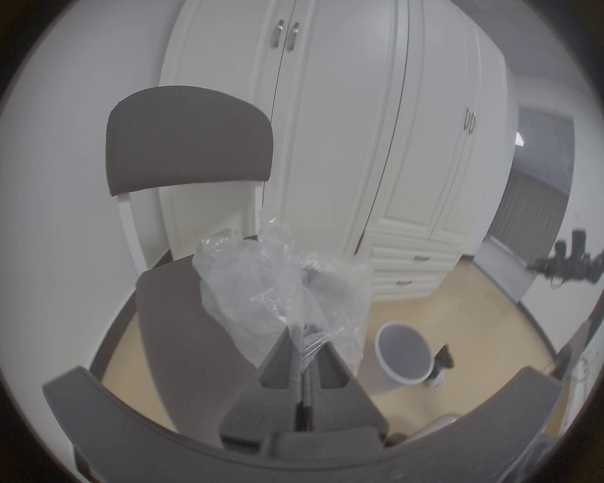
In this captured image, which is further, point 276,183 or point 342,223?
point 342,223

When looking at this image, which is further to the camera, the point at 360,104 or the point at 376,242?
the point at 376,242

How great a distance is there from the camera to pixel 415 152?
47.9cm

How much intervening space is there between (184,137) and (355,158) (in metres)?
0.479

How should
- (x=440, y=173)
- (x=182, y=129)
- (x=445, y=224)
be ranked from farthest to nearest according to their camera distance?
(x=445, y=224) > (x=440, y=173) > (x=182, y=129)

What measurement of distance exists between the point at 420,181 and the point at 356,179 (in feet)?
0.946

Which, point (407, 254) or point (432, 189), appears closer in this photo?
point (432, 189)

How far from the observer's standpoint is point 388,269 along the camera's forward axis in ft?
2.438

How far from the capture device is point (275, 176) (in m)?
0.495

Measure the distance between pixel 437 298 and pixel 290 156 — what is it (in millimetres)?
1369

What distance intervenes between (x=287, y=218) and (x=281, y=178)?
13.9cm

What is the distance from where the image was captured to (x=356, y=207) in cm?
57.7

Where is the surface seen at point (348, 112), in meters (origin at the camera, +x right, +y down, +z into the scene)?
(0.144, -0.398, 0.408)

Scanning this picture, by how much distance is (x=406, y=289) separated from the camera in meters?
0.879

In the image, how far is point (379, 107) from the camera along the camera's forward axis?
39.9 cm

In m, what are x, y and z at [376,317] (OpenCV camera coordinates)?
(0.410, 0.413, 0.800)

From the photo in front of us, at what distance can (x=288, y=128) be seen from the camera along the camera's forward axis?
0.424m

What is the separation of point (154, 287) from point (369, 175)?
666 mm

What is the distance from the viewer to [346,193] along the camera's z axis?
548 mm

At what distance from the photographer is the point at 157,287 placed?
23.7 centimetres

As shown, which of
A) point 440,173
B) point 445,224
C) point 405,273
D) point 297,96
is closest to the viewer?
point 297,96

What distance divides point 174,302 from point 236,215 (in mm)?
380

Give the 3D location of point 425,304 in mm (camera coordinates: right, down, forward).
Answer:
(857, 431, 916)
